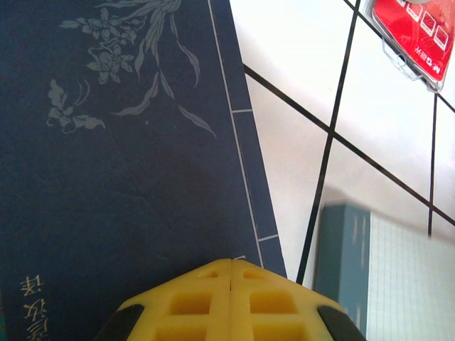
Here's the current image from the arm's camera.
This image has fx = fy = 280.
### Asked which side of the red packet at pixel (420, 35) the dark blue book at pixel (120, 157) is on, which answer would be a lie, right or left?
Right

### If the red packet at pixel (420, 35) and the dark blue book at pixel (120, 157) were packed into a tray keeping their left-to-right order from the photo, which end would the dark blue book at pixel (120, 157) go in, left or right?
Left

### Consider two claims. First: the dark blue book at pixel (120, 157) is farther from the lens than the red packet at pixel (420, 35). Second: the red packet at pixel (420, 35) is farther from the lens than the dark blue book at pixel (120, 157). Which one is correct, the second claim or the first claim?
The second claim

